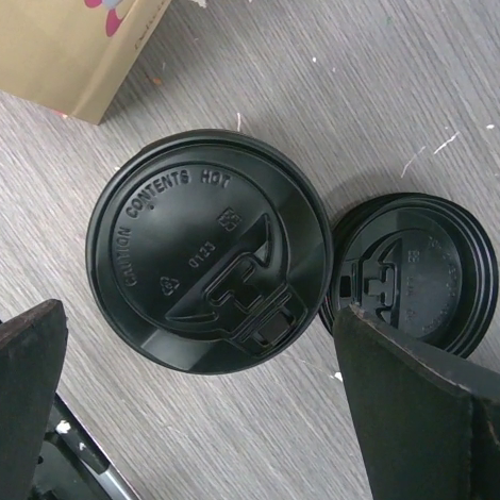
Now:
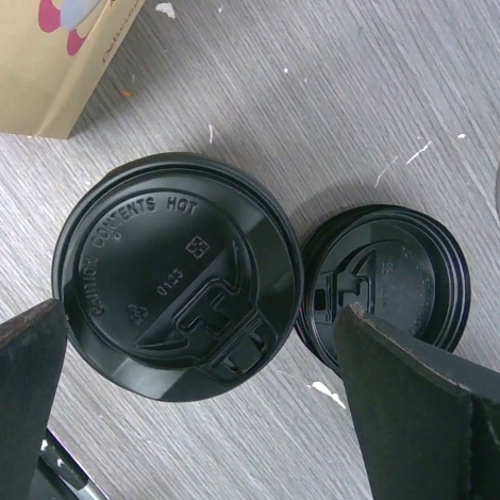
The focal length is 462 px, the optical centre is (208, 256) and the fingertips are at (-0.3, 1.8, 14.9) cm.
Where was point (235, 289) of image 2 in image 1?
[265, 263]
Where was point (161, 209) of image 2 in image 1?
[194, 181]
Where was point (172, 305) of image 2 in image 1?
[203, 278]
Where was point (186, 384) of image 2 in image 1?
[215, 356]
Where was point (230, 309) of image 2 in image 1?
[260, 283]
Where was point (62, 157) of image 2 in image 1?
[92, 143]
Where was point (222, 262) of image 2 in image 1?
[254, 236]
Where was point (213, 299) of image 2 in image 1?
[243, 273]
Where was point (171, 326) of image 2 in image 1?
[201, 299]
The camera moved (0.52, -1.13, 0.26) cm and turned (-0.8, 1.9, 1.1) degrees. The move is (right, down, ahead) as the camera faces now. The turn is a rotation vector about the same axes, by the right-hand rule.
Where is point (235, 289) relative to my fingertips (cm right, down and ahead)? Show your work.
Same point in image 1: (265, 263)
Lens distortion: small
Without the rotation = (265, 263) rotated by (0.8, -1.9, -1.1) degrees = (250, 256)
Shift in y = 256 - 289 = -33 px
Pixels from centre = 256 - 256 = 0 px
Depth = (focal length * move down - pixels from centre * move ahead) / shift = (462 * (-1.13) - 0 * 0.26) / (-33) = (-522.06 - 0) / (-33) = -522.06 / (-33) = 15.8 cm
Right of the camera = (x - centre x) * depth / focal length = (235 - 208) * 15.8 / 462 = 0.9 cm
Down from the camera = (y - centre y) * depth / focal length = (289 - 256) * 15.8 / 462 = 1.1 cm
From the fingertips = (right, down, depth) - fingertips = (0.9, 1.1, 15.8) - (-0.3, 1.8, 14.9) = (1.2, -0.7, 0.9) cm
Is that point where the fingertips would close? maybe
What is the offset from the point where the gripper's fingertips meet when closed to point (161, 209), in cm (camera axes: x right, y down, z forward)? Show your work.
Same point in image 1: (194, 181)
Lens distortion: small
Without the rotation = (194, 181) rotated by (0.8, -1.9, -1.1) degrees = (177, 175)
Shift in y = 175 - 209 = -34 px
Pixels from centre = 175 - 256 = -81 px
Depth = (focal length * move down - pixels from centre * move ahead) / shift = (462 * (-1.13) - (-81) * 0.26) / (-34) = (-522.06 - (-21.06)) / (-34) = -501 / (-34) = 14.7 cm
Right of the camera = (x - centre x) * depth / focal length = (161 - 208) * 14.7 / 462 = -1.5 cm
Down from the camera = (y - centre y) * depth / focal length = (209 - 256) * 14.7 / 462 = -1.5 cm
From the fingertips = (right, down, depth) - fingertips = (-1.5, -1.5, 14.7) - (-0.3, 1.8, 14.9) = (-1.2, -3.3, -0.2) cm
Is that point where the fingertips would close? no
